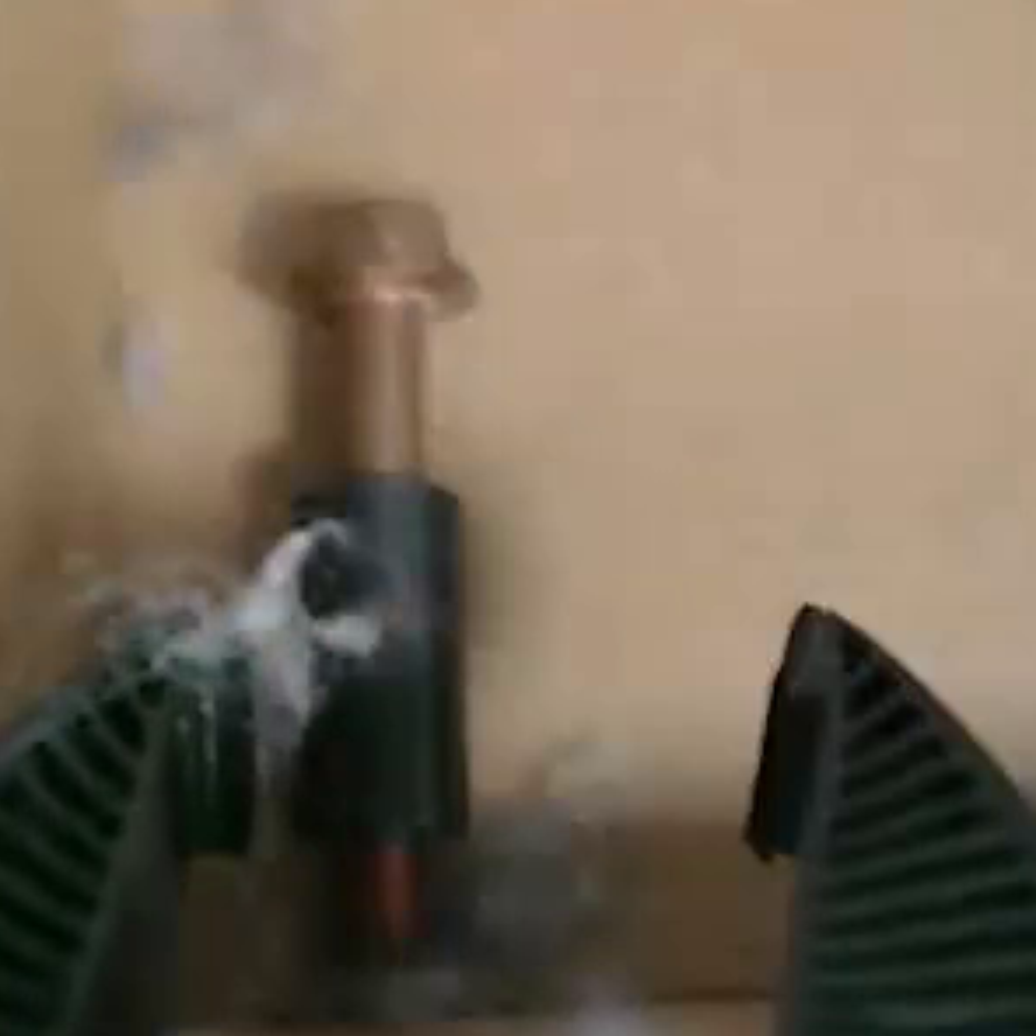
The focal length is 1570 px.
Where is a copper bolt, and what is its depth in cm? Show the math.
Position in the image: (383, 278)
Endpoints: (383, 201), (383, 470)
Size in pixels = 470 - 201 = 269 px
Actual size: about 3.2 cm
Depth = focal length * actual size / size in pixels = 1570 * 3.2 / 269 = 18.7 cm
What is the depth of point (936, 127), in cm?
19.9
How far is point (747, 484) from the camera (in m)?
0.182
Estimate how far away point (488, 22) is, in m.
0.206
